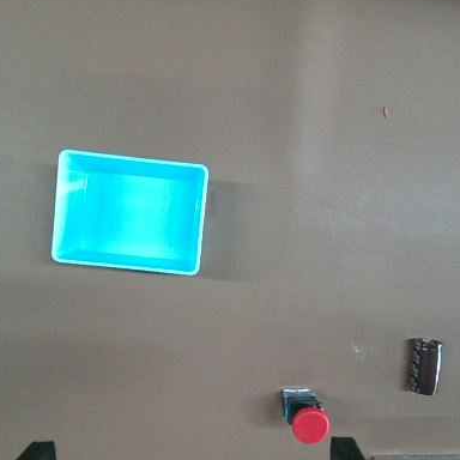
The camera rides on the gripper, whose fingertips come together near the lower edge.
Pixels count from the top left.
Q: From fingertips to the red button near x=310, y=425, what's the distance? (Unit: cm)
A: Looks like 33.6 cm.
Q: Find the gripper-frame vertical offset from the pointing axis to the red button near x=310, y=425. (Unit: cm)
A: Go 11.9 cm down.
